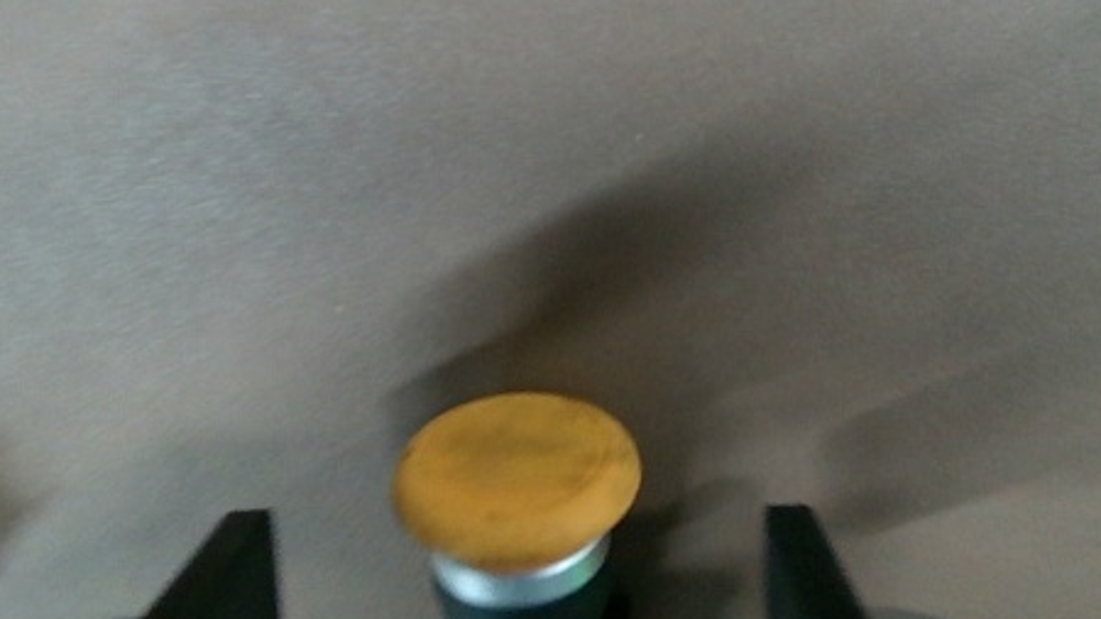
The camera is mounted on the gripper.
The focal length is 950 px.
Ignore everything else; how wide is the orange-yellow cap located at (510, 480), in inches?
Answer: about 1.4 inches
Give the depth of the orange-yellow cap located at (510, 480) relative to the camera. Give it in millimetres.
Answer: about 143 millimetres
